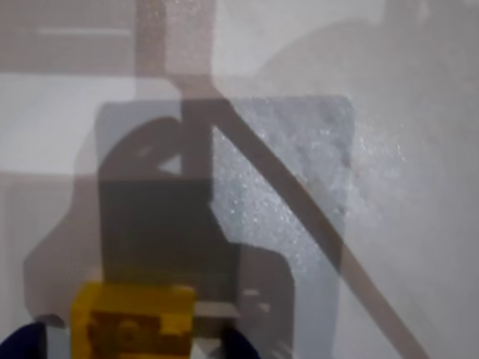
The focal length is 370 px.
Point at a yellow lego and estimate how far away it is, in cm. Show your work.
Position in the image: (132, 331)
Edge pixels: (70, 328), (191, 338)
Size in the image = √((191 - 70)² + (338 - 328)²) = 121 px
Actual size ≈ 2.5 cm
Depth = focal length · actual size / size in the image = 370 · 2.5 / 121 = 7.6 cm
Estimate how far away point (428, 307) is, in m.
0.083
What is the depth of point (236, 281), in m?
0.086
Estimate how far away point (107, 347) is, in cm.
7.9
